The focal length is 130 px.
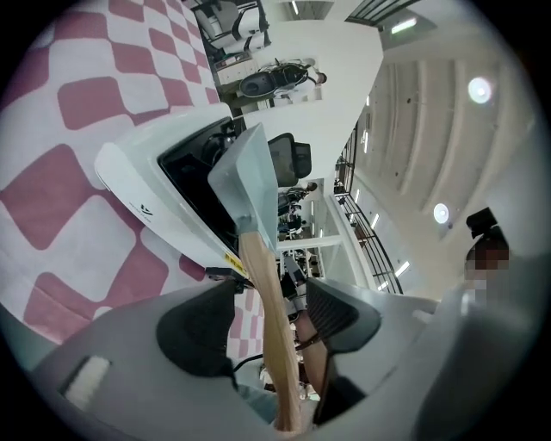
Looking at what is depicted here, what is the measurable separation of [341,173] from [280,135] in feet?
17.818

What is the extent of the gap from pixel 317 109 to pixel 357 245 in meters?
3.999

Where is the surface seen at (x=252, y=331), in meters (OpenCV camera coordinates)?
(-0.070, 0.416, 0.390)

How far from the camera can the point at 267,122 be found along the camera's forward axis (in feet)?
8.380

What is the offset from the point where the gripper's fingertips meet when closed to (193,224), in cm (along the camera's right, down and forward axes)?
(-8.9, -4.8, 1.3)

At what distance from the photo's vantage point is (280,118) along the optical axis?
8.170ft

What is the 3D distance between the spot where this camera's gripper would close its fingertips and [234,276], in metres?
0.120

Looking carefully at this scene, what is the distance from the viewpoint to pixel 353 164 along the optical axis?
483.9 cm

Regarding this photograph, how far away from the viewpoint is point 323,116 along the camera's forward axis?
243.6cm

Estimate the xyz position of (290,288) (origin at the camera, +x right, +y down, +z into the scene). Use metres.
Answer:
(0.047, 0.170, 0.296)

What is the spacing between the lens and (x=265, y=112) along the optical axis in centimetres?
238.0

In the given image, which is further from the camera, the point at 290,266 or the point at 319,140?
the point at 319,140

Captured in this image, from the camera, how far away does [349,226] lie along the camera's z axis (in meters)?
4.269

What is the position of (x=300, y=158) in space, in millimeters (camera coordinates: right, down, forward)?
(269, -570, 1154)

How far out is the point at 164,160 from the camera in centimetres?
8.8

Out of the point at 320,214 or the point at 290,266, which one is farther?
the point at 320,214

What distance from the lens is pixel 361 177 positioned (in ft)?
21.655

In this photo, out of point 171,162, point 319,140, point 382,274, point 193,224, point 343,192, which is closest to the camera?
point 171,162

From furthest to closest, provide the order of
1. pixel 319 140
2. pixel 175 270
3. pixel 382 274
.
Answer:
pixel 382 274, pixel 319 140, pixel 175 270

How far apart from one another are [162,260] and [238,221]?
0.411 ft

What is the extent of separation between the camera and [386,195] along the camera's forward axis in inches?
202.78

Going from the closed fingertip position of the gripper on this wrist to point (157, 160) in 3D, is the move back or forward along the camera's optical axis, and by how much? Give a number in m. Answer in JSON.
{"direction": "back", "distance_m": 0.027}

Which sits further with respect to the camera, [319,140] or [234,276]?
[319,140]

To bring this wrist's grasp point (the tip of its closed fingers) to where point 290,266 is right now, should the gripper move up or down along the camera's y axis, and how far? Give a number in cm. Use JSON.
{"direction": "down", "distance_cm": 6.8}

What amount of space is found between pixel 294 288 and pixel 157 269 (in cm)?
27.5

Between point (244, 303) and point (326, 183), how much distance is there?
5.620 m

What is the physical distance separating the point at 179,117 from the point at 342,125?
3772mm
